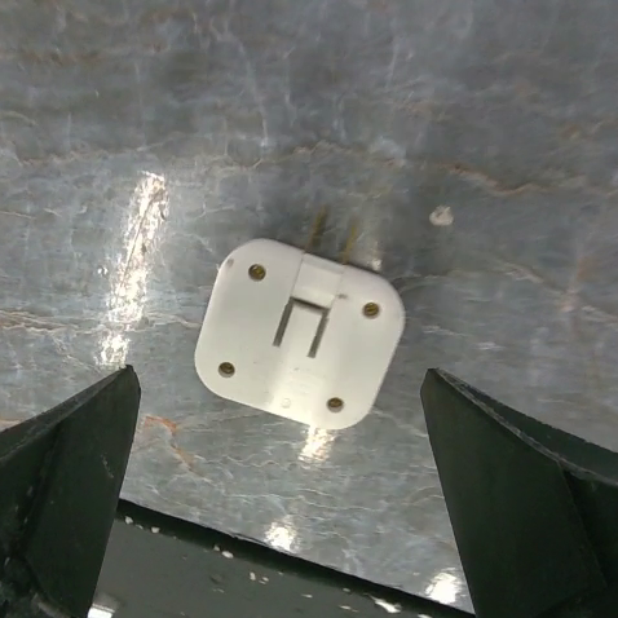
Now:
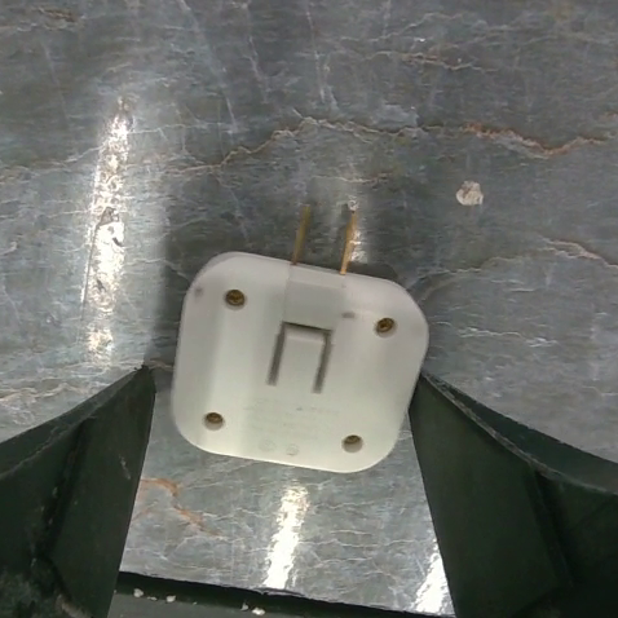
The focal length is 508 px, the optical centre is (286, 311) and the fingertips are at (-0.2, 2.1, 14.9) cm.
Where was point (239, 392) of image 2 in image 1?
[250, 348]
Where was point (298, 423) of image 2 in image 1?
[293, 381]
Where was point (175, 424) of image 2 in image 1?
[194, 368]
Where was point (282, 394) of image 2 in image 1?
[284, 354]
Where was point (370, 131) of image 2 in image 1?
[368, 157]
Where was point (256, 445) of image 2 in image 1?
[257, 395]
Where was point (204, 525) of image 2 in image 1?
[194, 466]
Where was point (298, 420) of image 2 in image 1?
[293, 379]
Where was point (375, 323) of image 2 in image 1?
[363, 307]
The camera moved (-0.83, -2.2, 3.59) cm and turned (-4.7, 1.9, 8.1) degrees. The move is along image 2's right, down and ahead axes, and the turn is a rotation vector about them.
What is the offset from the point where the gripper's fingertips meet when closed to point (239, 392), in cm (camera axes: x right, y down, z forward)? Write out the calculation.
Match in image 1: (250, 348)
Lens distortion: small
Without the rotation = (250, 348) rotated by (4.7, -1.9, -8.1) degrees = (236, 312)
Parallax in y = 312 - 392 = -80 px
Pixels from centre = 312 - 311 = 1 px
Depth = (focal length · move down - pixels from centre · move ahead) / parallax = (508 · (-2.2) - 1 · 3.59) / (-80) = (-1117.6 - 3.59) / (-80) = -1121.19 / (-80) = 14.0 cm
Right of the camera = (x - centre x) · depth / focal length = (239 - 286) · 14.0 / 508 = -1.3 cm
Down from the camera = (y - centre y) · depth / focal length = (392 - 311) · 14.0 / 508 = 2.2 cm
Offset = (right, down, depth) - fingertips = (-1.3, 2.2, 14.0) - (-0.2, 2.1, 14.9) = (-1.1, 0.1, -0.9) cm
Between the fingers? yes
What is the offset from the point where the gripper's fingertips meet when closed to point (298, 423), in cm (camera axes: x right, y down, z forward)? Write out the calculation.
Match in image 1: (293, 381)
Lens distortion: small
Without the rotation = (293, 381) rotated by (4.7, -1.9, -8.1) degrees = (283, 339)
Parallax in y = 339 - 423 = -84 px
Pixels from centre = 339 - 311 = 28 px
Depth = (focal length · move down - pixels from centre · move ahead) / parallax = (508 · (-2.2) - 28 · 3.59) / (-84) = (-1117.6 - 100.52) / (-84) = -1218.12 / (-84) = 14.5 cm
Right of the camera = (x - centre x) · depth / focal length = (298 - 286) · 14.5 / 508 = 0.3 cm
Down from the camera = (y - centre y) · depth / focal length = (423 - 311) · 14.5 / 508 = 3.2 cm
Offset = (right, down, depth) - fingertips = (0.3, 3.2, 14.5) - (-0.2, 2.1, 14.9) = (0.5, 1.1, -0.4) cm
Between the fingers? yes
